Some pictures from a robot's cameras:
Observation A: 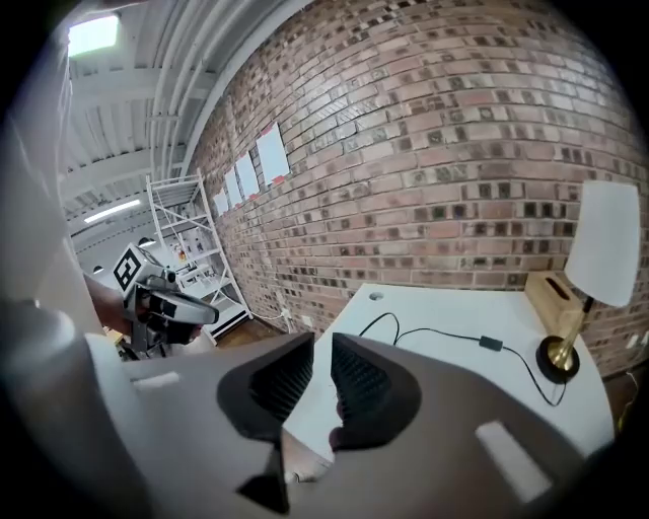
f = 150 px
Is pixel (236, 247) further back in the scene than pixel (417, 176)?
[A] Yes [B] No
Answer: A
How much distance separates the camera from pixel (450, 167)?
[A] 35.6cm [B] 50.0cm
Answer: A
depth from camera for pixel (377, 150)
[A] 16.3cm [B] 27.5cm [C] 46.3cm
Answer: C
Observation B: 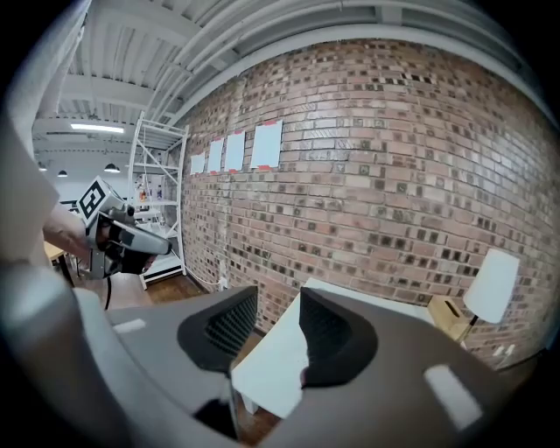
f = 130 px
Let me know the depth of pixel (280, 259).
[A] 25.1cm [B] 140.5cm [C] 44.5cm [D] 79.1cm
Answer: D
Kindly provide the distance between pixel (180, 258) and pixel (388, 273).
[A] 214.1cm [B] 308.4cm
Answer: A
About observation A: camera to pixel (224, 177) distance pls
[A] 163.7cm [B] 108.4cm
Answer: B
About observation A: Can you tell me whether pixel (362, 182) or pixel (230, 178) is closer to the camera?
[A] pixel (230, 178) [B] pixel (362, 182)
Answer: B
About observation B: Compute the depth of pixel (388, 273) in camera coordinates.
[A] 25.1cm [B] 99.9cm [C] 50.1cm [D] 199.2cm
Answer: C
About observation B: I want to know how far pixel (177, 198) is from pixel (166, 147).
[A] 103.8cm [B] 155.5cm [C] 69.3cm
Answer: A
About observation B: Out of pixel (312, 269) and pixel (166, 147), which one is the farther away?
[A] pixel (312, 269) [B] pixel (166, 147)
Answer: B
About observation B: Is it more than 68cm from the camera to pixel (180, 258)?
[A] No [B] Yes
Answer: B
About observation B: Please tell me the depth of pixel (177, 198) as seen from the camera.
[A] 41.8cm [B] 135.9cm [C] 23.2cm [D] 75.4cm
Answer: B
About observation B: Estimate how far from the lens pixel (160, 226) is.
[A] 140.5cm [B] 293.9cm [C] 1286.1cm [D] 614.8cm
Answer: A
